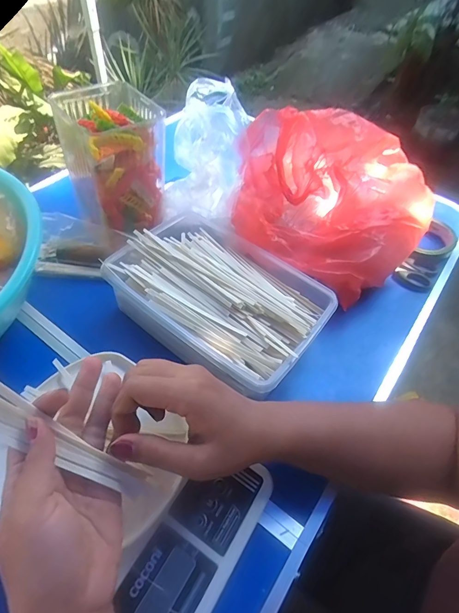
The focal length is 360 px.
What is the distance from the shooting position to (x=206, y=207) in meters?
0.51

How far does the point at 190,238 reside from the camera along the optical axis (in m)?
0.45

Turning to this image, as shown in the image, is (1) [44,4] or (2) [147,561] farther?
(1) [44,4]

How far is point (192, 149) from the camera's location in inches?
19.78

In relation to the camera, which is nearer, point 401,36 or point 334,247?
point 334,247

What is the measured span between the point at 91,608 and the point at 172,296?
0.26 m

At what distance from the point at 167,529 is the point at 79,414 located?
0.390 feet

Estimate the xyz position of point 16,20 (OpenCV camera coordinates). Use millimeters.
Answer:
(-824, -1108, 1411)

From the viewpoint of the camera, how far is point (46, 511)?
0.21 metres

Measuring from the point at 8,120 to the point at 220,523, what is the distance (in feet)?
3.99

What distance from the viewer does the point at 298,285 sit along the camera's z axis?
43.3 cm

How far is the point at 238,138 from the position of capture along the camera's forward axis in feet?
1.58

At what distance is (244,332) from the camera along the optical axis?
1.224ft

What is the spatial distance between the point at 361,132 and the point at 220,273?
0.885 feet

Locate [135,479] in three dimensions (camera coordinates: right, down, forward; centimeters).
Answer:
(-6.8, 12.4, 26.1)

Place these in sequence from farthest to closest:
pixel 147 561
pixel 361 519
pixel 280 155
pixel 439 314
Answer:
pixel 439 314, pixel 280 155, pixel 361 519, pixel 147 561

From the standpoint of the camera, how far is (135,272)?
16.15 inches

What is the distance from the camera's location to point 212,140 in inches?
19.14

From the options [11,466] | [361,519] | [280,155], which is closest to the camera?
[11,466]

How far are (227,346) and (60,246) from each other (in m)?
0.29

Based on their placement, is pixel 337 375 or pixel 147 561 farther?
pixel 337 375

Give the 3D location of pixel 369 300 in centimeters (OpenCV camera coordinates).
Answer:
(19.2, -0.9, 50.0)

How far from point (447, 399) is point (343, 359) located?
94.9cm
